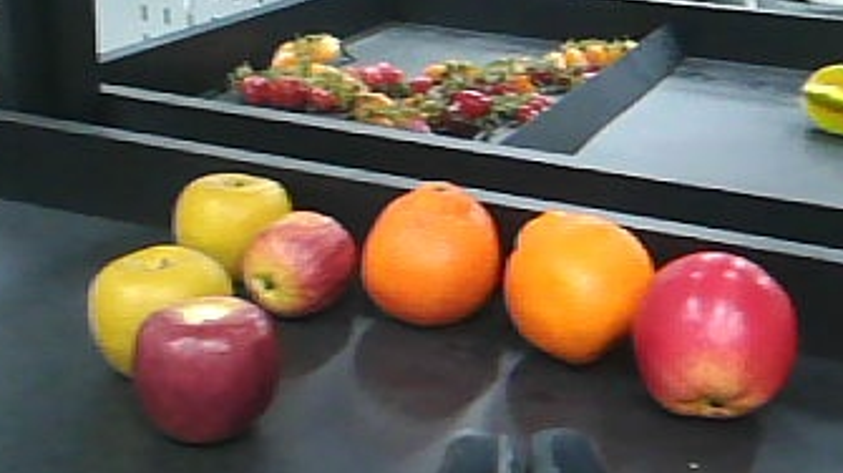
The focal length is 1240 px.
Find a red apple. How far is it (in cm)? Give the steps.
Pixel: (713, 328)
Edges: (632, 334), (796, 334)
Span in the image = 796 - 632 = 164 px
Physical span ≈ 9.4 cm
Distance from the camera = focal length * physical span / span in the image = 1240 * 9.4 / 164 = 71.1 cm
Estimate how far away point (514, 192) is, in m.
0.972
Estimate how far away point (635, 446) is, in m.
0.704
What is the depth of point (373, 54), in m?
1.579
